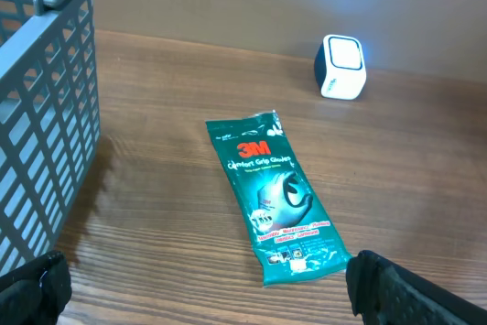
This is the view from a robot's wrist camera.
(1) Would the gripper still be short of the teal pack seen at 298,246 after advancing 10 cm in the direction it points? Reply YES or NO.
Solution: YES
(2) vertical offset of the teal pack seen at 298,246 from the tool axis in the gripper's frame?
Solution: down by 20.3 cm
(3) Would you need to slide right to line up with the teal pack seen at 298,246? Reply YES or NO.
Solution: YES
